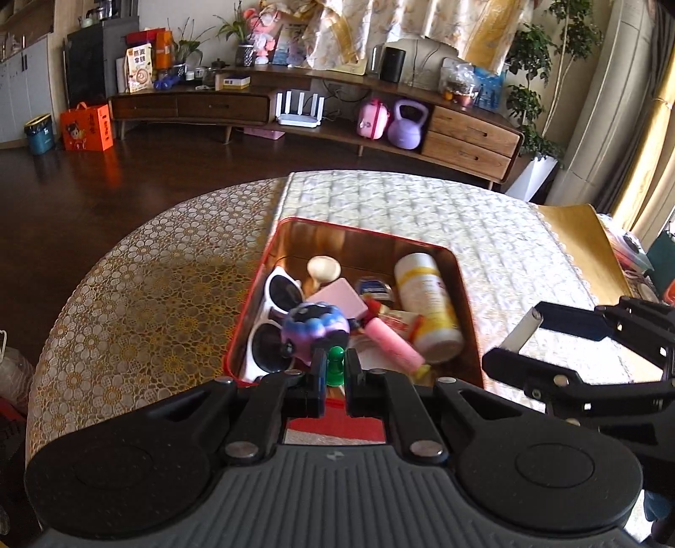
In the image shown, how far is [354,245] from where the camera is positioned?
0.326 metres

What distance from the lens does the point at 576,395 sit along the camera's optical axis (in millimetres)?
94

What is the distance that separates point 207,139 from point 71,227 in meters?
0.992

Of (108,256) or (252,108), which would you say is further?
(252,108)

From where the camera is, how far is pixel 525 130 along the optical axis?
4.510 feet

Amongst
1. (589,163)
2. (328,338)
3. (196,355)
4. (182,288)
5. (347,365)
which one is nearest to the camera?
(347,365)

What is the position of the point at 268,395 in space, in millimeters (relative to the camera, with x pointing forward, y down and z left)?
(85, 32, 18)

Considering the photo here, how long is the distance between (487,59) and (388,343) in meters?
1.798

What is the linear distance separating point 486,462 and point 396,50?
1872mm

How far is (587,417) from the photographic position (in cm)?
8.7

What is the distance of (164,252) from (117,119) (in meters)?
1.992

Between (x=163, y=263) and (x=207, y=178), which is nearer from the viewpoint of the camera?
(x=163, y=263)

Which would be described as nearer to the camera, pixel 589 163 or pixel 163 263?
pixel 163 263

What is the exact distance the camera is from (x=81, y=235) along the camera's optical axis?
3.374 feet

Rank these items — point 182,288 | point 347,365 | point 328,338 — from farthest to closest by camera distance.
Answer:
point 182,288 > point 328,338 > point 347,365

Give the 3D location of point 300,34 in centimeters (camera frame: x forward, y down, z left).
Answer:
(138.8, -140.3, 19.2)

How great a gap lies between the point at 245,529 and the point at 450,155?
1.752m

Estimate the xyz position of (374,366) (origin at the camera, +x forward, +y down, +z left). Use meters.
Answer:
(0.244, 0.067, -0.032)

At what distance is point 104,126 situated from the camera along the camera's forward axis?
144.8cm

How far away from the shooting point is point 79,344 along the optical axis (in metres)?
0.234

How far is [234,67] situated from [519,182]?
172.6cm

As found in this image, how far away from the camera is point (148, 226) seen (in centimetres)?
37.0

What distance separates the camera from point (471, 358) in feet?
0.762
